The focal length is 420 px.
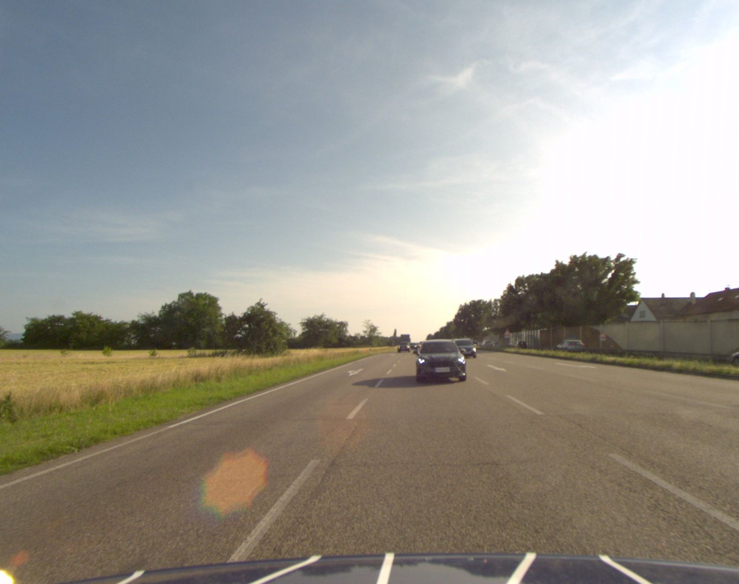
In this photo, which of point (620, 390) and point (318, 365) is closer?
point (620, 390)

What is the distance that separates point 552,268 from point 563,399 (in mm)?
60484

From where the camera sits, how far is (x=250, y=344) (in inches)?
1530

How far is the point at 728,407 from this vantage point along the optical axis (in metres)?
7.98

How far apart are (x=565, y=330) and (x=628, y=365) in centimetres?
4411

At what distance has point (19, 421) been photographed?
976 cm

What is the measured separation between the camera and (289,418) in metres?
9.26

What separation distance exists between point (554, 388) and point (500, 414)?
4594mm

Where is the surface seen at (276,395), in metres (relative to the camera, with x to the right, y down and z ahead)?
(-3.09, 3.47, 13.80)

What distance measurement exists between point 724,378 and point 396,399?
1057 cm

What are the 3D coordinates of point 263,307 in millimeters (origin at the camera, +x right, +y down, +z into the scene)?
(-10179, 1664, 41463)

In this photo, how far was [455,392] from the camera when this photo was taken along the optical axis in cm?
1201

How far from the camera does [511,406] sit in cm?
937

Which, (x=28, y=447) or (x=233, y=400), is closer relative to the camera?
(x=28, y=447)

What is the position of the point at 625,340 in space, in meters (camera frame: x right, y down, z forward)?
(26.86, 5.07, 42.11)

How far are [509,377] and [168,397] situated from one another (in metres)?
12.0

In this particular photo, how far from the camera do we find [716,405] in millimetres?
8235

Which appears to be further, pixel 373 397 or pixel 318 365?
pixel 318 365

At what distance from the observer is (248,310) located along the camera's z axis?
4078 centimetres

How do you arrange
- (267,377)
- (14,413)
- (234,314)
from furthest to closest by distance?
(234,314)
(267,377)
(14,413)

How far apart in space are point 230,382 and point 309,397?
6.19 metres

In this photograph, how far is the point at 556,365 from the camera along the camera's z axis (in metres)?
20.2

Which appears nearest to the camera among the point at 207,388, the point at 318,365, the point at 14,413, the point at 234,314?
the point at 14,413
